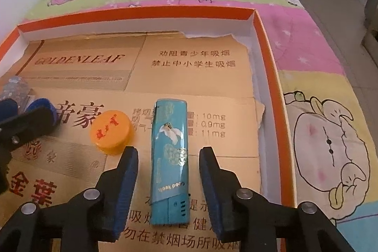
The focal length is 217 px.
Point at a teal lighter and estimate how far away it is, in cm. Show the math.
Pixel: (169, 161)
Edge pixels: (151, 161), (188, 161)
Size in the image = 188 - 151 = 37 px
Actual size ≈ 2.2 cm
Depth = focal length · actual size / size in the image = 217 · 2.2 / 37 = 12.9 cm
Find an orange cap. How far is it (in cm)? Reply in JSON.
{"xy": [111, 132], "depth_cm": 13.7}
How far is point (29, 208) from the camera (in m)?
0.06
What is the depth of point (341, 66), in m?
0.18
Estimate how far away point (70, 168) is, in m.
0.14
